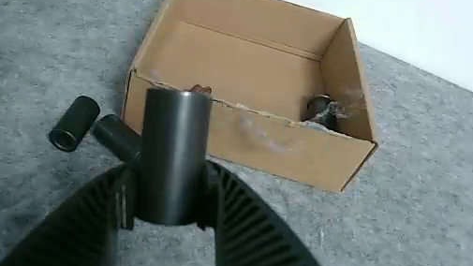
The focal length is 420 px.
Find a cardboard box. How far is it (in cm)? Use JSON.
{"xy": [266, 51], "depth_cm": 38.4}
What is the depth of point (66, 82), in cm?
29.8
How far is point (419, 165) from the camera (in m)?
0.32
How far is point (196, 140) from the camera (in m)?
0.12
